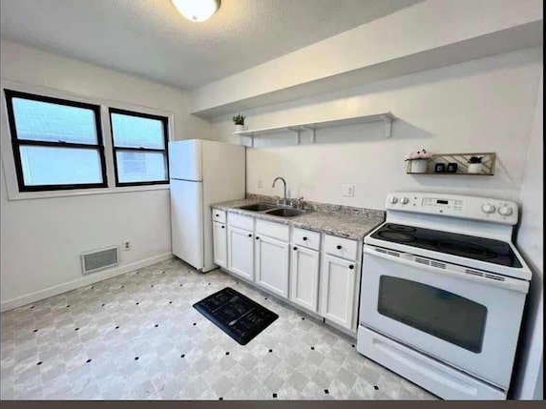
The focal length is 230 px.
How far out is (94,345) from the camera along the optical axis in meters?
1.61

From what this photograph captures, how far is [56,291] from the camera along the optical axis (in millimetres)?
2223

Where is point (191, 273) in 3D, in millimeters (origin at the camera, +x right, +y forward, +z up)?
(-977, 2702, -822)

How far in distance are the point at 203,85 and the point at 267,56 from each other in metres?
1.11

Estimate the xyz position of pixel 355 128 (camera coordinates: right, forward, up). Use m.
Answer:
(0.75, 2.07, 0.70)

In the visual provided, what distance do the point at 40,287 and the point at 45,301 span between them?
148 mm

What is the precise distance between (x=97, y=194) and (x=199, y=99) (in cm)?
166

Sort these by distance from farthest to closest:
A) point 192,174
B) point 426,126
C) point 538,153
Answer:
point 192,174 → point 426,126 → point 538,153

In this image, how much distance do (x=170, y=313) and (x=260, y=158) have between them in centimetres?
191

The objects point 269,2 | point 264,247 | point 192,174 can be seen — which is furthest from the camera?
point 192,174

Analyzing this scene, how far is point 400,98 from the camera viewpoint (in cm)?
182

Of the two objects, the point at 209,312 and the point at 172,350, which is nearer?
the point at 172,350

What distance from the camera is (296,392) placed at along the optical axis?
130 cm

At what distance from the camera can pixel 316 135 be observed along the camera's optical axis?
7.65 feet

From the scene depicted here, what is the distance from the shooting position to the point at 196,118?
322 centimetres

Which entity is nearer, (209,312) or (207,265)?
(209,312)

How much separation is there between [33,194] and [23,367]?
1439mm

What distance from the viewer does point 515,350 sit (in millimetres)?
1118

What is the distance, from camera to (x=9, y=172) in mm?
1941

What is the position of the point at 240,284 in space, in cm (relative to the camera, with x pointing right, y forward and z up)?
(-36, 247, -88)

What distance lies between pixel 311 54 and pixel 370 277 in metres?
1.81

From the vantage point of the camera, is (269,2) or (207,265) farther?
(207,265)

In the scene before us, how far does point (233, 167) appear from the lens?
2.87 meters
